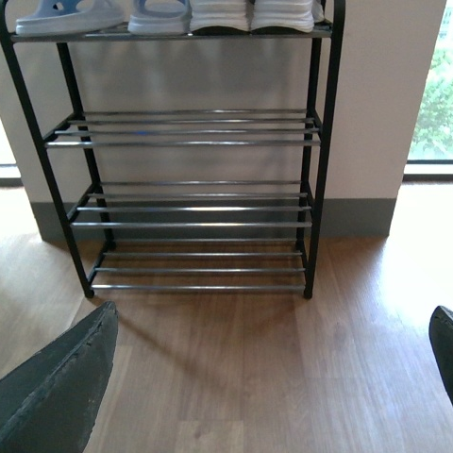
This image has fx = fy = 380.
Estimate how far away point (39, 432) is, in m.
0.07
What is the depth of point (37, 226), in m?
1.08
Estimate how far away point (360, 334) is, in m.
0.74
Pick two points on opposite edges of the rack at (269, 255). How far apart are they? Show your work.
Physical span ~ 50.8 cm
Opposite edges: (36, 149), (329, 149)
Span in pixels = 329 - 36 = 293 px
